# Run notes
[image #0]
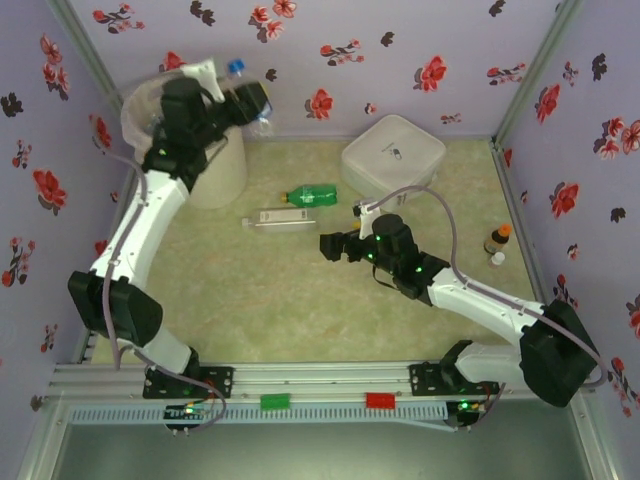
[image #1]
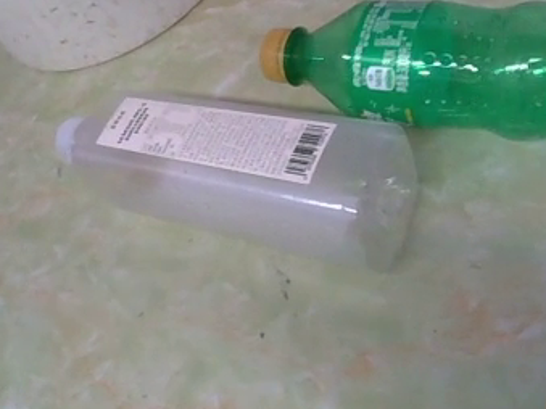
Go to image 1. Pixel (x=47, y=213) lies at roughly 39.0 centimetres from the camera.
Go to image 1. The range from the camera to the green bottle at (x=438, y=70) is 27.6 centimetres.
